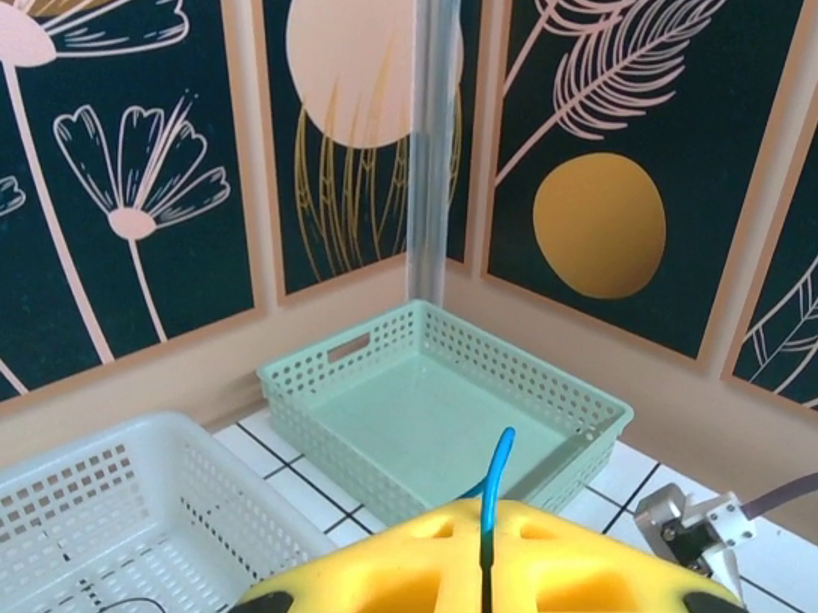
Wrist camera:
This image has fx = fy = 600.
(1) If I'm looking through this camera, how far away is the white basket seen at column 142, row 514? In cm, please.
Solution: 54.2 cm
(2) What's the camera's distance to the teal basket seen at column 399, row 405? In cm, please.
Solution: 73.6 cm
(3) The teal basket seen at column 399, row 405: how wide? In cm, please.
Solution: 34.2 cm
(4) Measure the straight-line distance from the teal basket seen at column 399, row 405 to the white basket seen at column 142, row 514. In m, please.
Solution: 0.295 m
